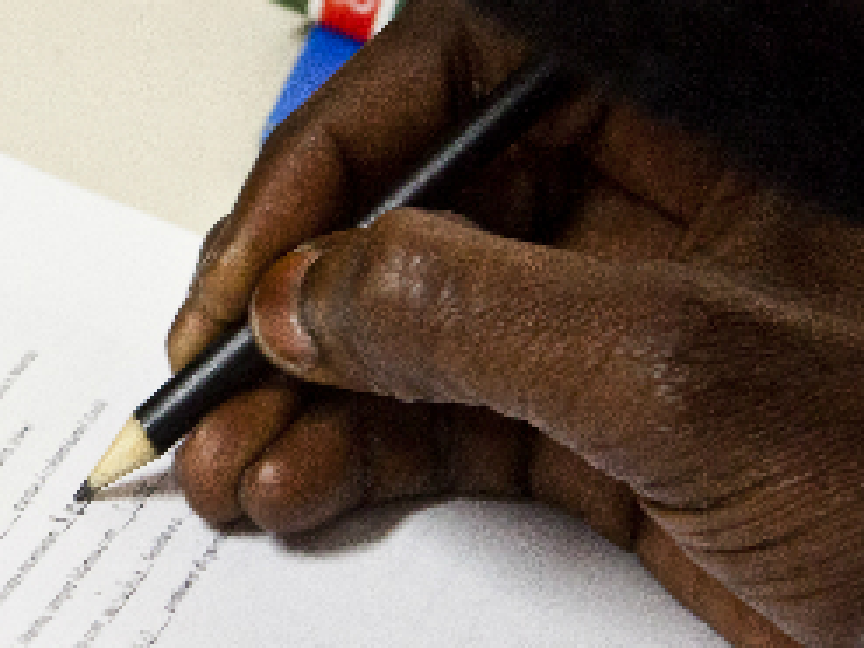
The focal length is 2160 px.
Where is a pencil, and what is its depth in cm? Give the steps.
Pixel: (239, 341)
Opposite edges: (75, 502), (557, 64)
Size in pixels = sqrt((557 - 75)**2 + (502 - 64)**2) = 651 px
Real size ~ 12.5 cm
Distance from the camera = focal length * real size / size in pixels = 2160 * 12.5 / 651 = 41.5 cm
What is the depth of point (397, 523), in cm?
41.6
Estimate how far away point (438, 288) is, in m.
0.383
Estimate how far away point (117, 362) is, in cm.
43.4
